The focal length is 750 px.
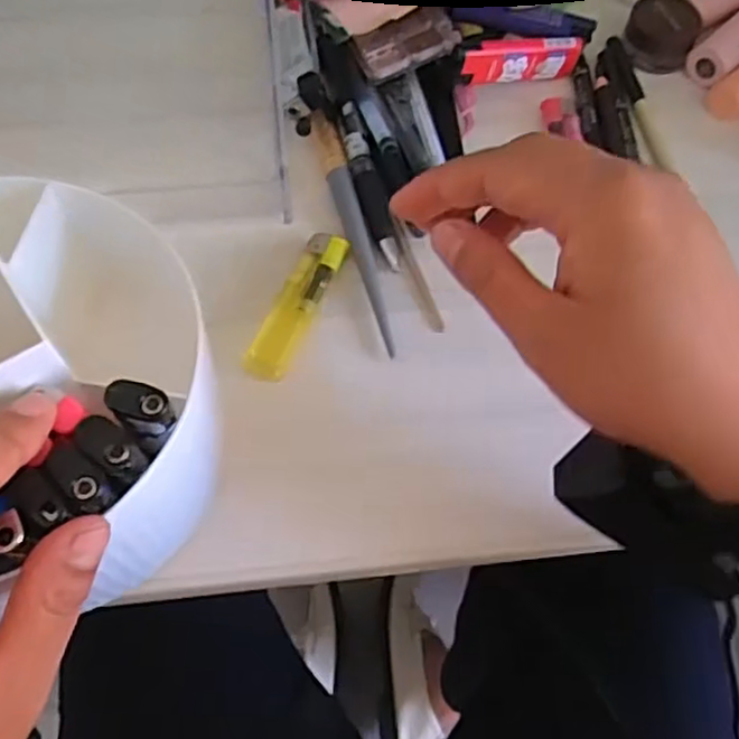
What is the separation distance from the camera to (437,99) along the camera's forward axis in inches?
15.77

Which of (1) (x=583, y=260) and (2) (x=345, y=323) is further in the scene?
(2) (x=345, y=323)

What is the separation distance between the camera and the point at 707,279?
200mm

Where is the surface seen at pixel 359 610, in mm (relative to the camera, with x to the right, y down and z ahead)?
(-13, 324, 1007)

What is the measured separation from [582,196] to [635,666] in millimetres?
378

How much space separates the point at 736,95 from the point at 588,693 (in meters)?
0.38

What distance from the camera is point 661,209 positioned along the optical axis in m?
0.20

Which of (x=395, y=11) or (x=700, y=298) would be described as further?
(x=395, y=11)

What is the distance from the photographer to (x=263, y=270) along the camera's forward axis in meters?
0.35

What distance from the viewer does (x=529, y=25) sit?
0.41 metres

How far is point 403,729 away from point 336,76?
2.551 feet

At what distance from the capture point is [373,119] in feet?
1.23

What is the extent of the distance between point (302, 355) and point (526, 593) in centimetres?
29.7

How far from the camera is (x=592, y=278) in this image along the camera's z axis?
0.20 m

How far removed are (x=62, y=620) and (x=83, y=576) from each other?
0.042ft

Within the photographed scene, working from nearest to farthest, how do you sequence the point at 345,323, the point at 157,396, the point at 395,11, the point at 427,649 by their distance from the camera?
the point at 157,396
the point at 345,323
the point at 395,11
the point at 427,649

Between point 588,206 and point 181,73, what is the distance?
336 millimetres

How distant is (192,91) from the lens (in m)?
0.46

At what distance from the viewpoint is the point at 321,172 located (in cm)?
37.9

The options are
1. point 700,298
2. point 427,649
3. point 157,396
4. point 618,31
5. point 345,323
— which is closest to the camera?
point 700,298

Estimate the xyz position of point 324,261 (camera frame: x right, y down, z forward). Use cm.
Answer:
(-2.1, -5.1, 35.2)

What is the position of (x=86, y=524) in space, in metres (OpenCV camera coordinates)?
(-0.077, 0.042, 0.204)
